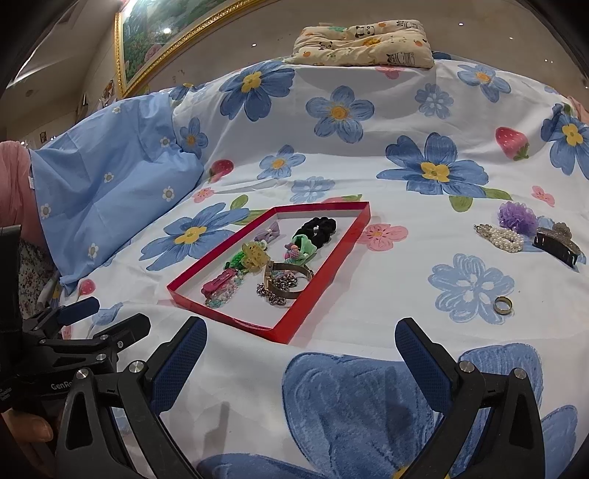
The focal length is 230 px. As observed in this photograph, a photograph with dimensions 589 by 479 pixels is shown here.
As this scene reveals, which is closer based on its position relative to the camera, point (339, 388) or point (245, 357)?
point (339, 388)

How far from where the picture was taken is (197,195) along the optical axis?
668mm

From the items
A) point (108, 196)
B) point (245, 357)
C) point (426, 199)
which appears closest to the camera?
point (245, 357)

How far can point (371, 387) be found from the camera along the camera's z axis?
0.385 feet

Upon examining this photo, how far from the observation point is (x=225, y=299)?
0.907 feet

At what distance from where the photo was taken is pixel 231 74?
0.63 meters

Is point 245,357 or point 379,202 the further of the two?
point 379,202

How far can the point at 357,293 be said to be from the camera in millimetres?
235

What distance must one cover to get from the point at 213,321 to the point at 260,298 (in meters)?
0.08

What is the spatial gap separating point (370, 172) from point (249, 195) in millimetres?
323

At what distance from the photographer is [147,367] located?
62mm

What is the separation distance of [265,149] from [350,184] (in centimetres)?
31.9

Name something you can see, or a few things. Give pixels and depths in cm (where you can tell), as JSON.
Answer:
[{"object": "gold ring", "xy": [503, 305]}, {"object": "purple flower clip", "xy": [517, 217]}, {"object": "small patterned cushion", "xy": [363, 44]}, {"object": "pearl clip", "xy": [501, 238]}, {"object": "red tray", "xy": [324, 280], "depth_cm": 24.6}, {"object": "light blue pillow", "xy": [110, 192], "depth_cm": 55.4}]

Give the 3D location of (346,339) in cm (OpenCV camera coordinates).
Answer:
(4.0, 7.5, 18.4)

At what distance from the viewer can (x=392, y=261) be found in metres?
0.27

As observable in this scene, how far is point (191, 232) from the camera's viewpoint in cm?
50.5

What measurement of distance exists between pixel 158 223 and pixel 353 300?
2.042 ft

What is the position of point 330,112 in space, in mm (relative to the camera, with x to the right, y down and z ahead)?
(85, -381, 528)
